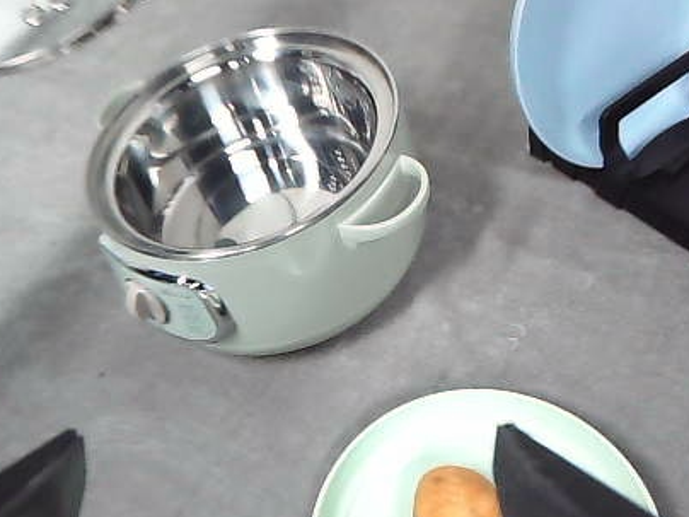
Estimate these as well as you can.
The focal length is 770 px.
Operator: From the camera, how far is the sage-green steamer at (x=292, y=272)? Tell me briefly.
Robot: I'd estimate 19.7 inches.
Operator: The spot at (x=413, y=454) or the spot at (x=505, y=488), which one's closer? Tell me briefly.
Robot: The spot at (x=505, y=488) sits closer.
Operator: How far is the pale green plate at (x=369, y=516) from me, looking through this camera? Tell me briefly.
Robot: 19.2 inches, roughly.
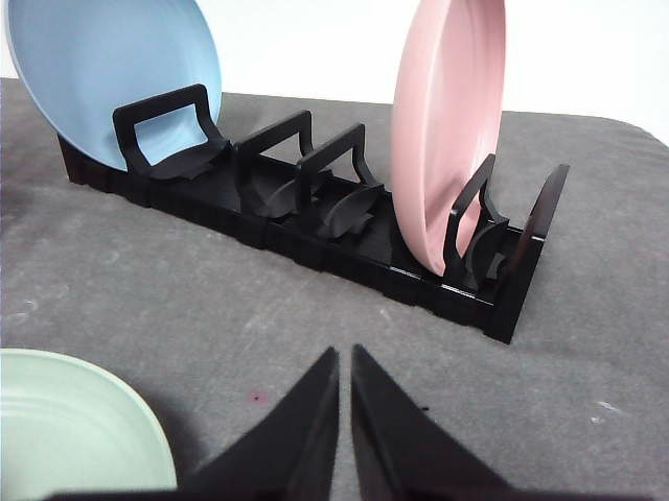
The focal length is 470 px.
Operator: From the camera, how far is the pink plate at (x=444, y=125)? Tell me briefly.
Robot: I'd estimate 13.6 inches.
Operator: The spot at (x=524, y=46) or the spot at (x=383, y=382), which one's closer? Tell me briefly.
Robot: The spot at (x=383, y=382) sits closer.
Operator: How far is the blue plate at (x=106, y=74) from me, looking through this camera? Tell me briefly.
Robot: 16.2 inches, roughly.
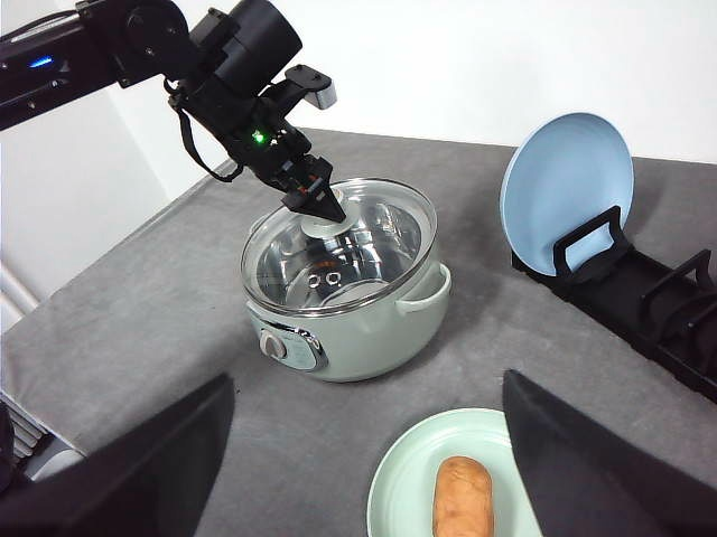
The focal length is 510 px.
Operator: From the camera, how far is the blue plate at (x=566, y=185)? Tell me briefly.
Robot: I'd estimate 25.3 inches.
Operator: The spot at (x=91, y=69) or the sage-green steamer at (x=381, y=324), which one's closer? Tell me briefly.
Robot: The spot at (x=91, y=69) sits closer.
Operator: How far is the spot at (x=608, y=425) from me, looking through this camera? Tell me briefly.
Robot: 20.1 inches, roughly.
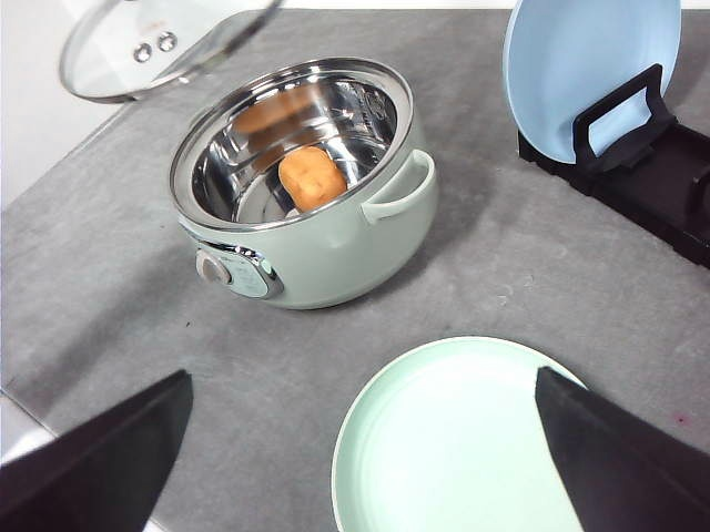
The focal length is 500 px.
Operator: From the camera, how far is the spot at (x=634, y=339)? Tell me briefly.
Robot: I'd estimate 15.6 inches.
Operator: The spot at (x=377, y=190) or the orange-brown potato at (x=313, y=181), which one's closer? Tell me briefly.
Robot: The spot at (x=377, y=190) sits closer.
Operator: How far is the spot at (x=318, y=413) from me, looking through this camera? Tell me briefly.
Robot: 17.0 inches, roughly.
